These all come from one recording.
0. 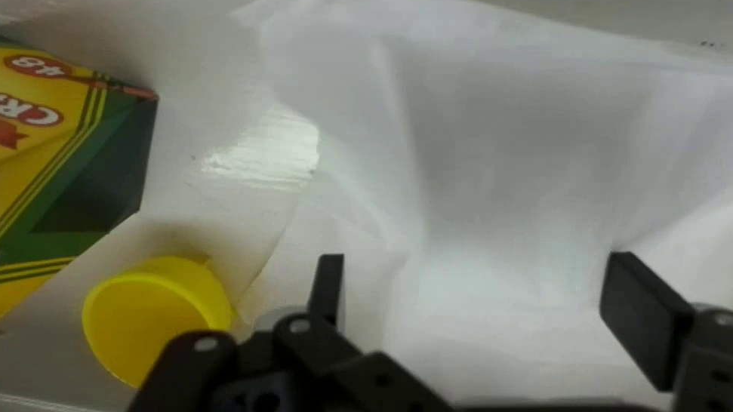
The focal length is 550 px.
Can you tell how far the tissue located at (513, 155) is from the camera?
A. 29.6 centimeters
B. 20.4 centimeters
B. 20.4 centimeters
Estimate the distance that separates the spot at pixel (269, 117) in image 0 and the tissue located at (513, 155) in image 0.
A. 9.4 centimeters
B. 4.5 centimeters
A. 9.4 centimeters
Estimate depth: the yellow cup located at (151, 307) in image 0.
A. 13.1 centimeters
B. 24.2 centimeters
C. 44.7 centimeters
B. 24.2 centimeters
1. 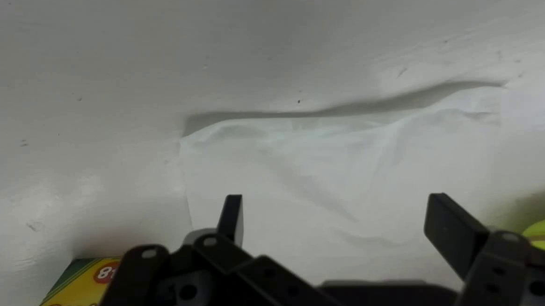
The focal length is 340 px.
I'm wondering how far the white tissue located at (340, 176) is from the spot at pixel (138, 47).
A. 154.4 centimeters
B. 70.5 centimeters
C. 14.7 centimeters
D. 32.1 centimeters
C. 14.7 centimeters
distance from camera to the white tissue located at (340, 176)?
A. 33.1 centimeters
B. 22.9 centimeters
B. 22.9 centimeters
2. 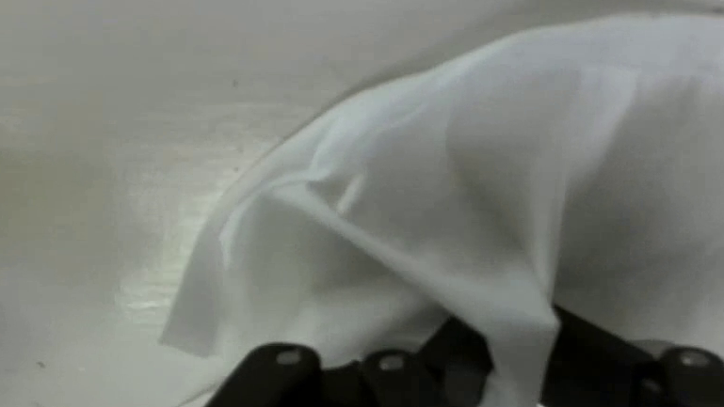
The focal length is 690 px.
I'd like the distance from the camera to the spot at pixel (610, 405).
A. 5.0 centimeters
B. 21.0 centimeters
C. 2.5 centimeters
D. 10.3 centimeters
D. 10.3 centimeters
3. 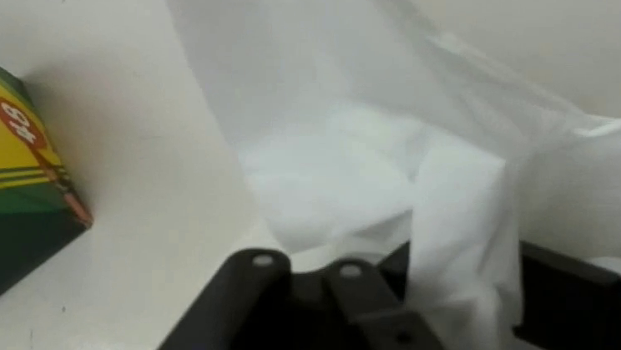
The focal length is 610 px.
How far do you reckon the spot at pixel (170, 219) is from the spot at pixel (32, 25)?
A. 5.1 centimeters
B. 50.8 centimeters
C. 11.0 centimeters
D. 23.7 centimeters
C. 11.0 centimeters
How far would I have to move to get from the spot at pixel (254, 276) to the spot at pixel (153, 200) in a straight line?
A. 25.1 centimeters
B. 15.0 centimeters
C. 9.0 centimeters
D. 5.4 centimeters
C. 9.0 centimeters
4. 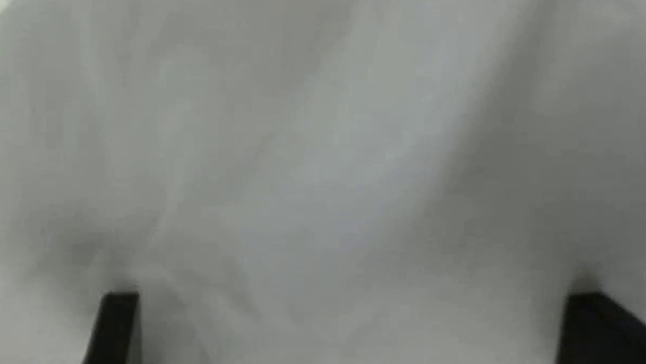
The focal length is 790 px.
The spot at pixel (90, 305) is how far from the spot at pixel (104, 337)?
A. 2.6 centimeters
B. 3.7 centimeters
A. 2.6 centimeters
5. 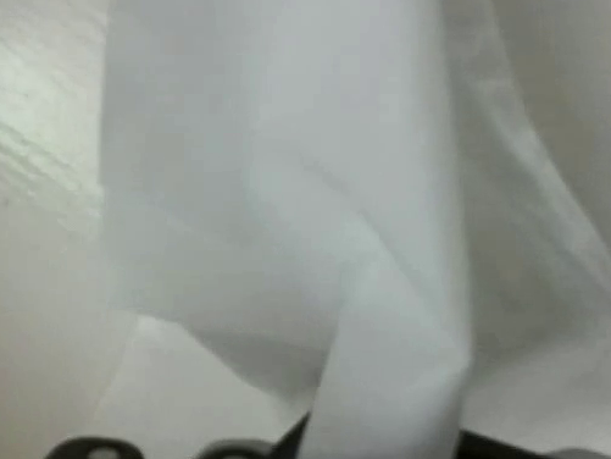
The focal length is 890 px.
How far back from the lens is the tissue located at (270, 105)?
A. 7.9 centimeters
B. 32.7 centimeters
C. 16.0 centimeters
C. 16.0 centimeters
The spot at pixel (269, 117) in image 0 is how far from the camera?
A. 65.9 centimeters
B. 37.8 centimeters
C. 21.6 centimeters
C. 21.6 centimeters
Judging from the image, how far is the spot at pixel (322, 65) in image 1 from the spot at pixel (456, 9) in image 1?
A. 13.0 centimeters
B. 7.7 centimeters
B. 7.7 centimeters
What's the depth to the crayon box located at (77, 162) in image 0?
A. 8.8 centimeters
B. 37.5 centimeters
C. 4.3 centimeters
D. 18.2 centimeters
D. 18.2 centimeters
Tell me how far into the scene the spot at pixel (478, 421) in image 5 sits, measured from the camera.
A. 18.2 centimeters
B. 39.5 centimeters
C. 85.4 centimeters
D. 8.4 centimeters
A. 18.2 centimeters
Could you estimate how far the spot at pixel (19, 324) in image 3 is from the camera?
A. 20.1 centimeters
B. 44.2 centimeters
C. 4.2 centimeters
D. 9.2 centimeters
A. 20.1 centimeters
